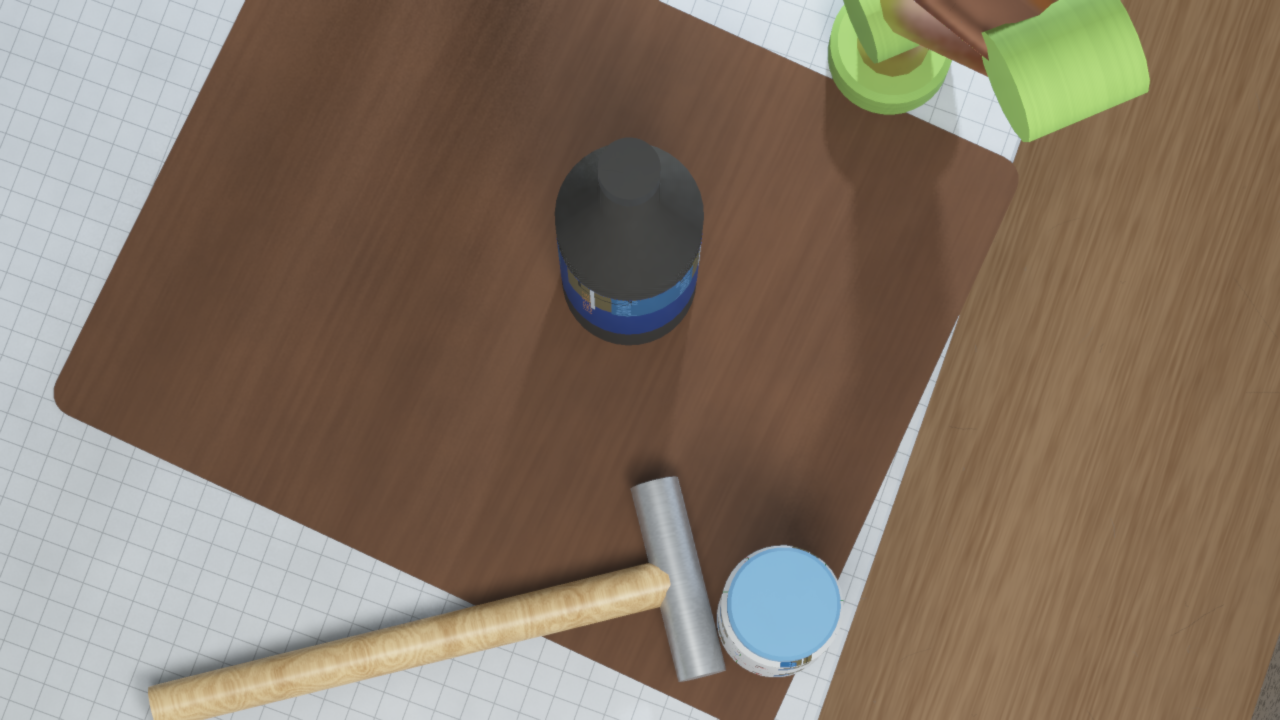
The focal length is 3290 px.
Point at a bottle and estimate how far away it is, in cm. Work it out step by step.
Position in the image: (629, 241)
Edges: (557, 241), (701, 241)
Size in pixels = 701 - 557 = 144 px
Physical size ≈ 7.3 cm
Distance = focal length × physical size / size in pixels = 3290 × 7.3 / 144 = 166.8 cm
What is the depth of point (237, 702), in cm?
179.8
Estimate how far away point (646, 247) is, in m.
1.637
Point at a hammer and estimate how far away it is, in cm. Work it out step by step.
Position in the image: (486, 626)
Edges: (151, 710), (701, 572)
Size in pixels = √((701 - 151)² + (710 - 572)²) = 567 px
Physical size ≈ 30.9 cm
Distance = focal length × physical size / size in pixels = 3290 × 30.9 / 567 = 179.3 cm
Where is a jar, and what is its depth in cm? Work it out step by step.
Position in the image: (779, 611)
Edges: (723, 593), (838, 631)
Size in pixels = √((838 - 723)² + (631 - 593)²) = 121 px
Physical size ≈ 6.3 cm
Distance = focal length × physical size / size in pixels = 3290 × 6.3 / 121 = 171.3 cm
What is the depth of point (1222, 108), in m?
2.488
